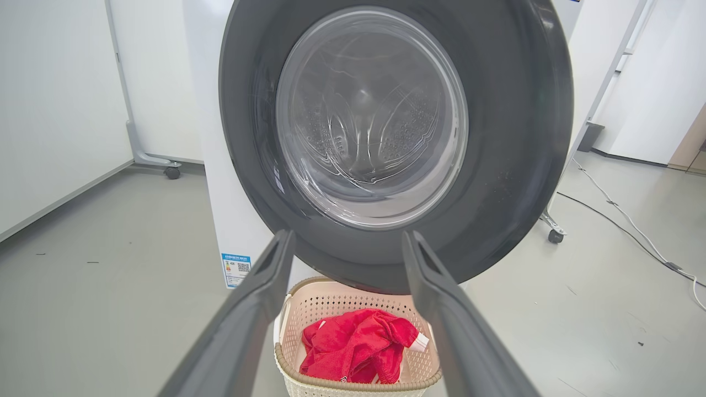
Work out how far the clothes near (358, 344) is from the camera's viewpoint. Give it in centimetres.
=> about 42.9cm
what is distance of the point at (203, 286) to the camera
Give it in centimetres.
=> about 61.6cm
Need to know if the point at (84, 349) is further from the camera than the point at (165, 146).
=> nope
Camera distance of the point at (154, 28) in centimetres?
=> about 79.4cm
depth from camera for the point at (108, 284)
Give it in centimetres.
=> about 57.1cm
